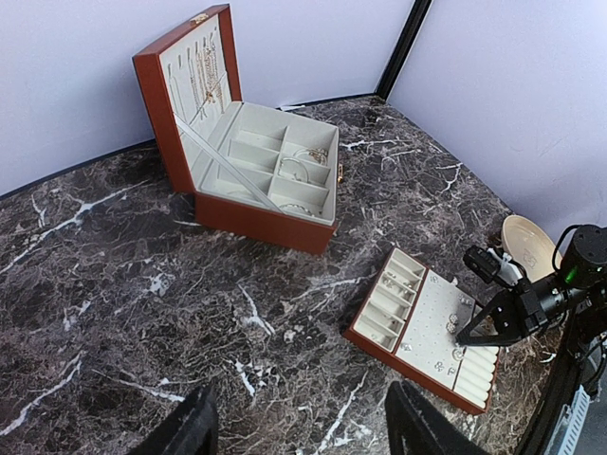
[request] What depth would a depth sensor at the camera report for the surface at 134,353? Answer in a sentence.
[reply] The surface at 134,353 sits about 291 millimetres away.
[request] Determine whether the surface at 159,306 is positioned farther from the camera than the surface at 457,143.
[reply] No.
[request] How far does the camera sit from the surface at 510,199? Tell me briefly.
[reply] About 706 millimetres from the camera.
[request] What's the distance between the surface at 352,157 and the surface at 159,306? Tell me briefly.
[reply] About 426 millimetres, straight-line.
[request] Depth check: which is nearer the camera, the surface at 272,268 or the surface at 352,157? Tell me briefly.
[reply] Closer: the surface at 272,268
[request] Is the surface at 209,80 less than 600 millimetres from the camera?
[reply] Yes.
